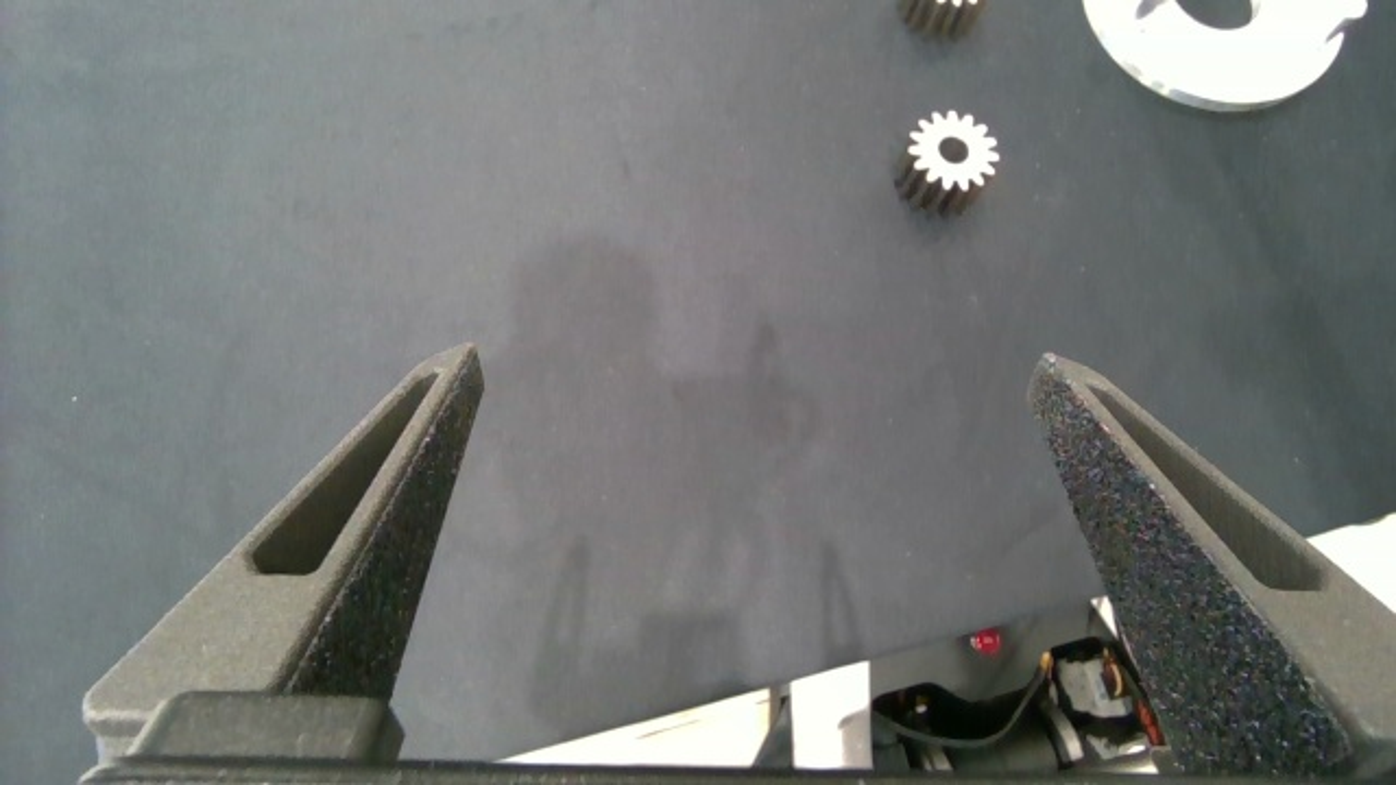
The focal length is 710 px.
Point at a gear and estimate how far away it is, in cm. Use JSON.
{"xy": [952, 155], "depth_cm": 33.8}
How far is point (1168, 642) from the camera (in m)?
0.09
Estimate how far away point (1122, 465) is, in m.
0.10
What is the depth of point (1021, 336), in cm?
33.3
